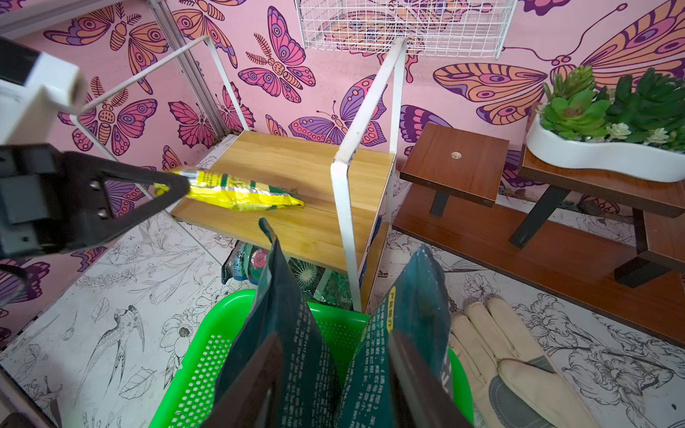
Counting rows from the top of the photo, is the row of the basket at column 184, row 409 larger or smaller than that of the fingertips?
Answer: The row number is larger for the basket at column 184, row 409.
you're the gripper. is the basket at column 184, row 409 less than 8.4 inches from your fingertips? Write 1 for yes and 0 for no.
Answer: 0
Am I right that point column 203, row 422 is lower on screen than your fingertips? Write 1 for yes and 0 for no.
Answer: 1.
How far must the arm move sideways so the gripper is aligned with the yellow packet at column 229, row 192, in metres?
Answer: Estimate: 0.110 metres to the left.
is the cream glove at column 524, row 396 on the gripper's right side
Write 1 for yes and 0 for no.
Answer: 1
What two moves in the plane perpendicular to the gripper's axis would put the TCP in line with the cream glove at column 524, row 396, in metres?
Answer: Move 0.263 metres to the right and 0.282 metres down.
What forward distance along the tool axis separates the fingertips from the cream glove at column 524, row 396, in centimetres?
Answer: Around 13.4 centimetres to go.
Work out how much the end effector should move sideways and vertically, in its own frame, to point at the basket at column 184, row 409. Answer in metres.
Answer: To center the basket at column 184, row 409 on the tool axis, the gripper moves 0.205 metres to the left and 0.278 metres down.
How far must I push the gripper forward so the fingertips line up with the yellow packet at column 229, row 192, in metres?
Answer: That'd be 0.160 metres.
